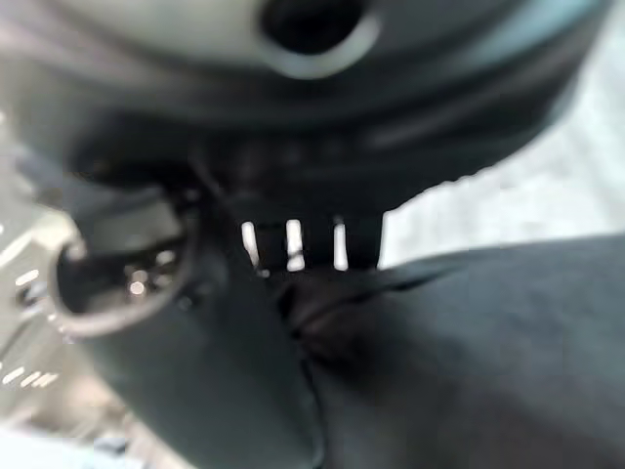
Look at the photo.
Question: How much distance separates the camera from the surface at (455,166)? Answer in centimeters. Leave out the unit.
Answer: 6.2

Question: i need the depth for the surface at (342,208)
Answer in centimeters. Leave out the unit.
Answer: 7.0

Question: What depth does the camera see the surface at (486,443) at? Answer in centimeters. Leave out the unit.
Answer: 7.3

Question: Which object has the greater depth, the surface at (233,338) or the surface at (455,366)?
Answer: surface at (455,366)

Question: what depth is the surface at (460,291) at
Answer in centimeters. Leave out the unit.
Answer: 10.2

